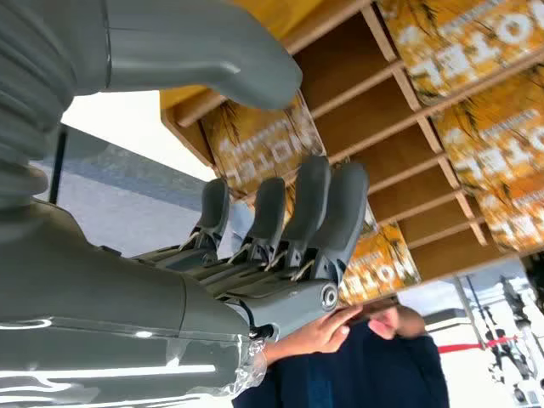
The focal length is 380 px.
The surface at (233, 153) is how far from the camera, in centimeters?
18.2 centimeters
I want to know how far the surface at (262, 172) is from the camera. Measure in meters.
0.177 meters
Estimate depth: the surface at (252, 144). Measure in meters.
0.177 meters
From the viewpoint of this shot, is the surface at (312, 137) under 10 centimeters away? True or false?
false
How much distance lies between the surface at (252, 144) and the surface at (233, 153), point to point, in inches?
0.4 inches
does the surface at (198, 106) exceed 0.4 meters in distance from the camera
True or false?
false
